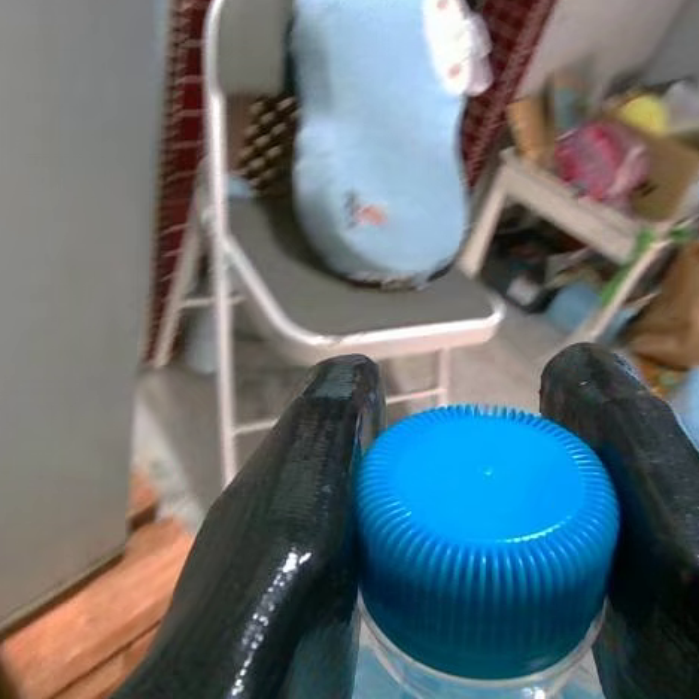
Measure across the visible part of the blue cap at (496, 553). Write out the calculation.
True size ≈ 2.7 cm
Opposite edges: (361, 550), (612, 557)
Size in pixels = sqrt((612 - 361)^2 + (557 - 550)^2) = 251 px
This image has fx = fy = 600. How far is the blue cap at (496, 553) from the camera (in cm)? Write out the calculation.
Depth = focal length * true size / size in pixels = 600 * 2.7 / 251 = 6.5 cm
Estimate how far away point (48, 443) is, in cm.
46.7
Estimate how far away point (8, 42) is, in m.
0.284
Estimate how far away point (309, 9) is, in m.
0.772
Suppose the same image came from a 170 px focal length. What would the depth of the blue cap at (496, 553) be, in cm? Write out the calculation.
Depth = focal length * true size / size in pixels = 170 * 2.7 / 251 = 1.8 cm
